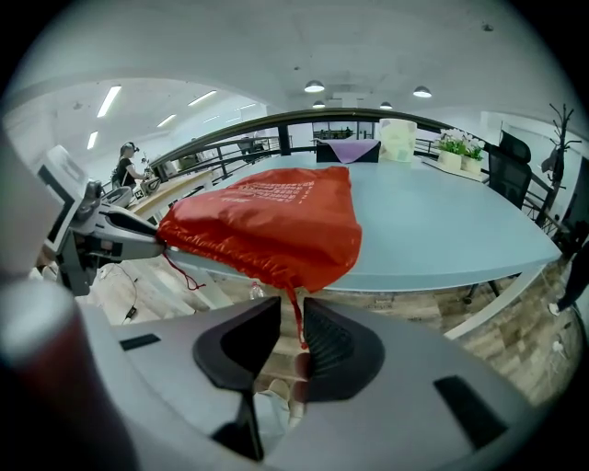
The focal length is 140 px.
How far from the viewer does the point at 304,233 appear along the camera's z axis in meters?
0.110

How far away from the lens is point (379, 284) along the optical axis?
4.22 inches

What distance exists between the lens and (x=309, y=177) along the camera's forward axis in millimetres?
270

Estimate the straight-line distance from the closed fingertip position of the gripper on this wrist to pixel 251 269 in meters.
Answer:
0.035

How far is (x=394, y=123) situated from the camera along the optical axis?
0.412 metres

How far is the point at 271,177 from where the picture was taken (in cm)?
28.6

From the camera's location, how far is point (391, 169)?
37.0 centimetres

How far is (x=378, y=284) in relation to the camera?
0.352ft

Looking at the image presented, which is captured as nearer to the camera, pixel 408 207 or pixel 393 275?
pixel 393 275

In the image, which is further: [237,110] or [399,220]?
[237,110]

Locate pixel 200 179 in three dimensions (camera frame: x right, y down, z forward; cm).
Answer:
(-63.1, -34.9, 80.6)

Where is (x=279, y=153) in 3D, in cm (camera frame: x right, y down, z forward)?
(-9.3, -52.6, 85.8)

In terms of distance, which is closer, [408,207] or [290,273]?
[290,273]

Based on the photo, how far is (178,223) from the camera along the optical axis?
0.155 metres

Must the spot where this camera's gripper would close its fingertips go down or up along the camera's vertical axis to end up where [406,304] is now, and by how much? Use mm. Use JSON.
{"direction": "down", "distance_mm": 410}

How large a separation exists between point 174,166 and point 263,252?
77.64 inches

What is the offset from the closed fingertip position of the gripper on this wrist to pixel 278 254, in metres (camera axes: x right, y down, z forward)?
(-0.005, -0.035, 0.003)

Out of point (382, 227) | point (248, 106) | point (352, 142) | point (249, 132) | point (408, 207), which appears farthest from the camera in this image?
point (248, 106)

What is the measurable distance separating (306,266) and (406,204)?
0.677 ft

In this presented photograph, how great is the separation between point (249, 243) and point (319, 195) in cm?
12.2

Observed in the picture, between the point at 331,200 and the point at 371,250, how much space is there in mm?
85

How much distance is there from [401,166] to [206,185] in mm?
1140

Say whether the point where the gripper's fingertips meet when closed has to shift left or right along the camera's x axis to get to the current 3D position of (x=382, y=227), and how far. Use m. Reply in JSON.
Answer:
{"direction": "right", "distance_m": 0.113}

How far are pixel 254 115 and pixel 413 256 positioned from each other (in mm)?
5718

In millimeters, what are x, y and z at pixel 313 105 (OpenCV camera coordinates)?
(827, -5163, 4485)

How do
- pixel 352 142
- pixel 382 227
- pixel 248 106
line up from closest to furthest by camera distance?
1. pixel 382 227
2. pixel 352 142
3. pixel 248 106

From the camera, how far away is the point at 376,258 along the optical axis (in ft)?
0.377
